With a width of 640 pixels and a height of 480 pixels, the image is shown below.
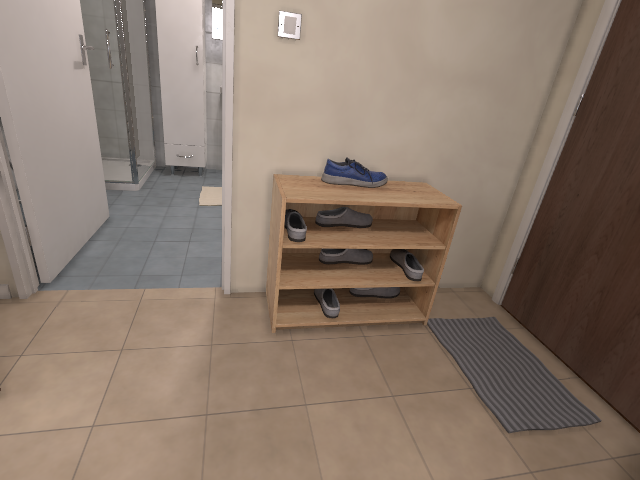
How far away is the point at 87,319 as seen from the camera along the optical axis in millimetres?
1518

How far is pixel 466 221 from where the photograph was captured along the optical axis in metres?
1.932

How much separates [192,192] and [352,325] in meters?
2.019

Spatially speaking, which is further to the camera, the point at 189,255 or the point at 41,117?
the point at 189,255

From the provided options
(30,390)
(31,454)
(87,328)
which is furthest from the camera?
(87,328)

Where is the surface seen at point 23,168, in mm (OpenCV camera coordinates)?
(-1205, -291, 1470)

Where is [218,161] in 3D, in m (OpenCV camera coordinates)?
(-1.053, -0.814, 3.752)

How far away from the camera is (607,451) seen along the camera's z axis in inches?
48.48

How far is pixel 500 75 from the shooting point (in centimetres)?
162.0

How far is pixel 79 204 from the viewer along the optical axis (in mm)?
1979

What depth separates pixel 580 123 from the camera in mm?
1558

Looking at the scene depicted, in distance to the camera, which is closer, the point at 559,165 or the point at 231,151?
the point at 231,151

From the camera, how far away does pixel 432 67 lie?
154.1 centimetres

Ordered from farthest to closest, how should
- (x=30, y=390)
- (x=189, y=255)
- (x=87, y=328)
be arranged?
(x=189, y=255), (x=87, y=328), (x=30, y=390)

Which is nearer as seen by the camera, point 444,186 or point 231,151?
point 231,151

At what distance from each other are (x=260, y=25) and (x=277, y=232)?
0.773m

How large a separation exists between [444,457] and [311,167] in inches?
47.20

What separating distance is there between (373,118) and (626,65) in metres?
0.966

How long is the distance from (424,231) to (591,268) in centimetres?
68.6

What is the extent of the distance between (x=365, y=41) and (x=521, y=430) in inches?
61.25

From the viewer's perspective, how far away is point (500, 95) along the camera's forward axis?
5.452ft

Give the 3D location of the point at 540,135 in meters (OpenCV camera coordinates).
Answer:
(1.071, -0.508, 1.757)

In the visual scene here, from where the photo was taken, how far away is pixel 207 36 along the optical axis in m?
3.255
